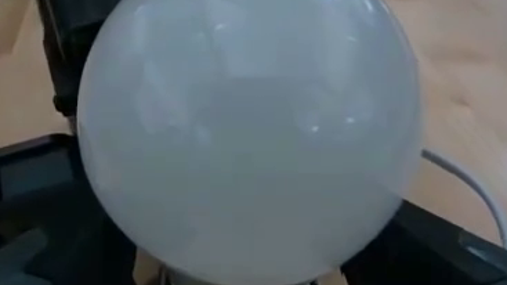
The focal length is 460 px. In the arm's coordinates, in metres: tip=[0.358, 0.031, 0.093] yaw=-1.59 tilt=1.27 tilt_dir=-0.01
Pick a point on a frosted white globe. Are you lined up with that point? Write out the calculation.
Frosted white globe: at (250, 112)
Going straight down, the gripper lands at: (234, 193)
Gap right in the picture: about -0.001 m
Gap up in the picture: about -0.026 m (as if seen from straight overhead; perspective puts the point's pixel above the landing spot)
Picture right, in the arm's axes = (cos(yaw), sin(yaw)) = (cos(-1.59), sin(-1.59)) = (-0.019, -1.000)
Picture up, in the arm's axes = (-sin(yaw), cos(yaw)) = (1.000, -0.019)
Move = gap right * picture right + gap up * picture up = -0.001 * (-0.019, -1.000) + (-0.026) * (1.000, -0.019) = (-0.026, 0.001) m
New position = tip + move = (0.358, 0.031) + (-0.026, 0.001) = (0.332, 0.032) m
Distance to move = sqrt((-0.026)^2 + 0.001^2) = 0.026 m
Lined up (within 0.02 m)? 0.026 >= 0.02, so no
